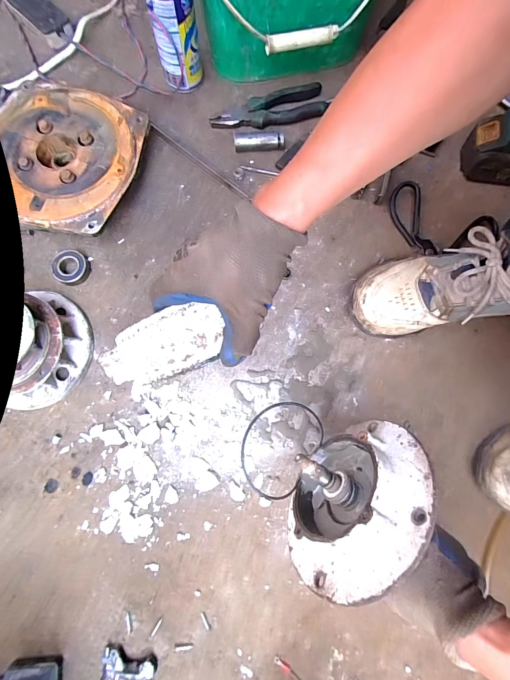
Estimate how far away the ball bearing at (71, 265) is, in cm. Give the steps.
Edge pixels: (51, 267), (90, 267)
Actual size parallel to the image plane ≈ 5.8 cm
Size in pixels = 90 - 51 = 39 px
Focal length ≈ 320 px
Depth = focal length * actual size / size in pixels = 320 * 5.8 / 39 = 47.6 cm
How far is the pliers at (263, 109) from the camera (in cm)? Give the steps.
Edge pixels: (212, 127), (331, 101)
Actual size parallel to the image plane ≈ 20.4 cm
Size in pixels = sqrt((331 - 212)^2 + (127 - 101)^2) = 122 px
Depth = focal length * actual size / size in pixels = 320 * 20.4 / 122 = 53.5 cm
